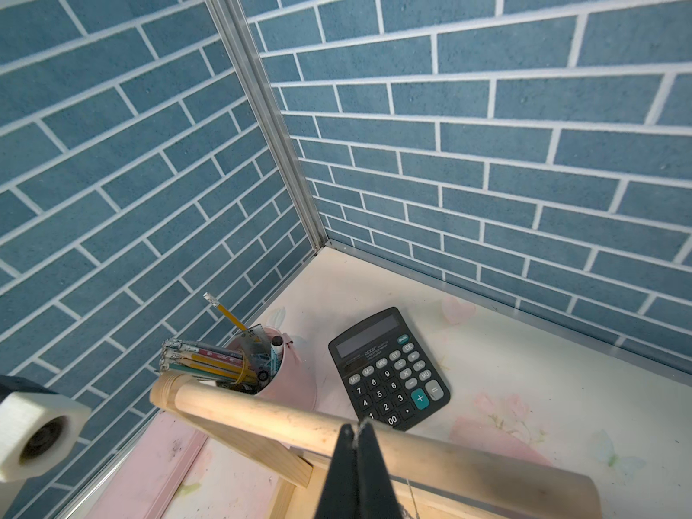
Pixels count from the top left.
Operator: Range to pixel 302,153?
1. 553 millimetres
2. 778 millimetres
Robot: 1
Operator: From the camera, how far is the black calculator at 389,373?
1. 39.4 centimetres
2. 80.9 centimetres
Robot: 1
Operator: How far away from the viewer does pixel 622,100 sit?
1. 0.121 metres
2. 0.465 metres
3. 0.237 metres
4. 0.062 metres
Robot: 3
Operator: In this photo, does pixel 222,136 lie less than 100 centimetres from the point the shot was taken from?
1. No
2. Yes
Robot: 2
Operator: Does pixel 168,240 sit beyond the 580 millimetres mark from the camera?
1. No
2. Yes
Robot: 1
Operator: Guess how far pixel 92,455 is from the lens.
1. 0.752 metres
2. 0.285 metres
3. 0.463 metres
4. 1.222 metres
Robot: 3
